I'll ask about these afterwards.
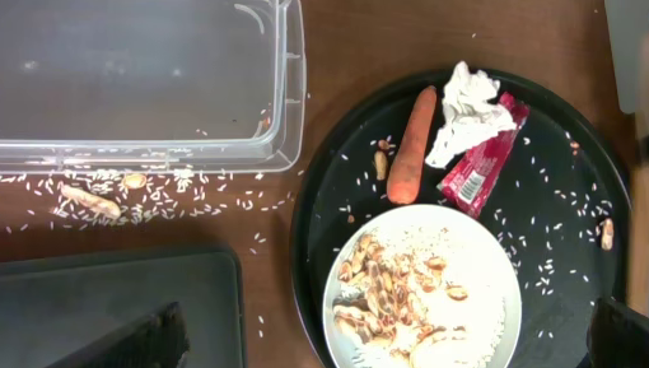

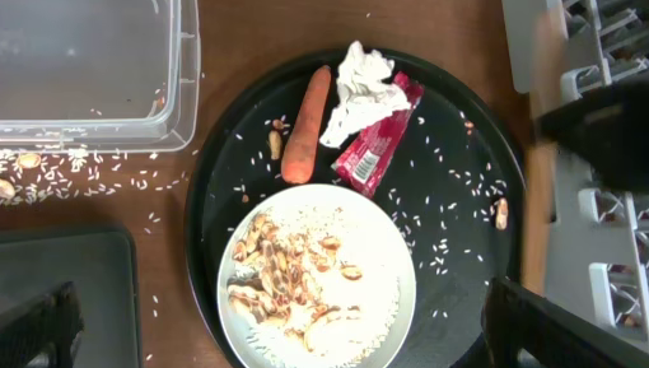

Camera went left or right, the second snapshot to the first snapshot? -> left
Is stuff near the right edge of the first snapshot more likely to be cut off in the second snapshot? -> no
